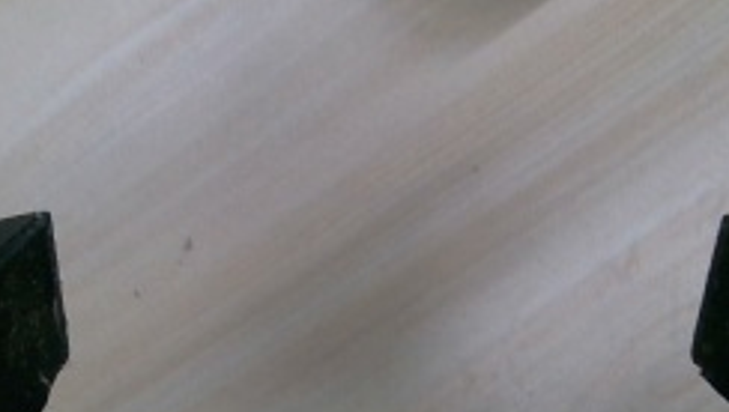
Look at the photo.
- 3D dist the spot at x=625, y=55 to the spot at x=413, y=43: 56 mm
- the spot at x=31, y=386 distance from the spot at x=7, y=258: 18 mm
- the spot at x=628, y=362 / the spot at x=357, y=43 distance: 112 mm
